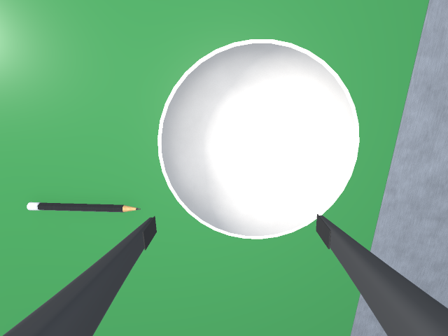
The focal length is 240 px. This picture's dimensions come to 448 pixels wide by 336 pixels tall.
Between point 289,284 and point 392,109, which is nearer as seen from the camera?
point 392,109

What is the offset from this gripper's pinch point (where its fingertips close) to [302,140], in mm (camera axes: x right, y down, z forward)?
(75, -64, 97)

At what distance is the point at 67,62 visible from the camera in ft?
0.81

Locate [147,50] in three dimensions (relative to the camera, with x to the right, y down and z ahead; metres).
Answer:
(-0.077, -0.119, 0.242)

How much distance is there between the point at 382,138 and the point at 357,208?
8.2 cm

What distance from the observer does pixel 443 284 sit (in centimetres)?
99.4

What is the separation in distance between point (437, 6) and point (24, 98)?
111.5cm

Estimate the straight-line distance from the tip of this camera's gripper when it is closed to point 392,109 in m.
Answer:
0.22

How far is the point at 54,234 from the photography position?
29.3 cm

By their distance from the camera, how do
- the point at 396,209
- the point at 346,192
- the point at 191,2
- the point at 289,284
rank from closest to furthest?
the point at 191,2 < the point at 346,192 < the point at 289,284 < the point at 396,209

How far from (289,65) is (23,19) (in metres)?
0.27

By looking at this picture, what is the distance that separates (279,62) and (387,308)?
0.620 feet

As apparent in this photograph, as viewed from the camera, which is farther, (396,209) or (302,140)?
(396,209)

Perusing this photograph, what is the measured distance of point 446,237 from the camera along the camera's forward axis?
945mm

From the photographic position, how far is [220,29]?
236 mm

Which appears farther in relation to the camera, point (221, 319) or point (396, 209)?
point (396, 209)

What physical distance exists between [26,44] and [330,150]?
32.2 centimetres

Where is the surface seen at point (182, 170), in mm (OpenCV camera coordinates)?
(-40, 3, 235)

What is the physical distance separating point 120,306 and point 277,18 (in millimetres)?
386

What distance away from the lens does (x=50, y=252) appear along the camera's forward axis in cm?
29.9

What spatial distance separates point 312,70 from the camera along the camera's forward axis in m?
0.20

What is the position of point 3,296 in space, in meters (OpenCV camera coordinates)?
(-0.291, 0.170, 0.316)

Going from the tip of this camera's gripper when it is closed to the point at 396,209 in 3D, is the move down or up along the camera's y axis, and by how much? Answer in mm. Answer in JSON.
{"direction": "down", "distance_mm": 125}

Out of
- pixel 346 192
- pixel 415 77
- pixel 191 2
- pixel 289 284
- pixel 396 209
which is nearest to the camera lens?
pixel 191 2

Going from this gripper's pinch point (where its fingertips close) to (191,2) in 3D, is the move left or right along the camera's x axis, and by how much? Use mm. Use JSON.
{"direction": "left", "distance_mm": 38}

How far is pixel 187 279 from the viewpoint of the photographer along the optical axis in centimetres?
30.3

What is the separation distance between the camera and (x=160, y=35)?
9.40 inches
